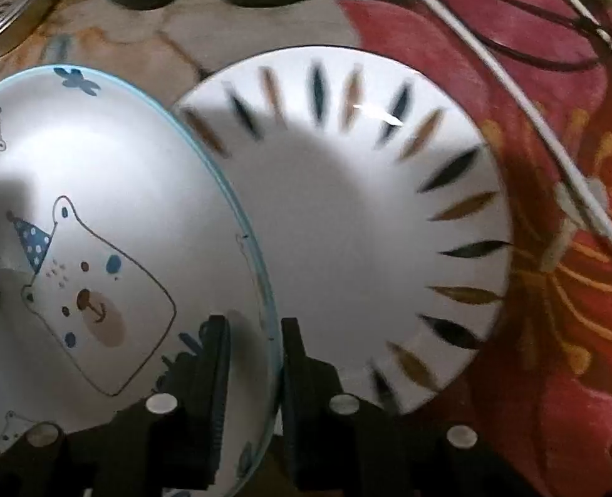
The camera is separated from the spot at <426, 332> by 185 millimeters.
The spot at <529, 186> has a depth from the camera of 202 millimeters.
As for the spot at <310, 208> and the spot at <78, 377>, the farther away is the spot at <310, 208>.
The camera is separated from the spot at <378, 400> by 174 millimeters.
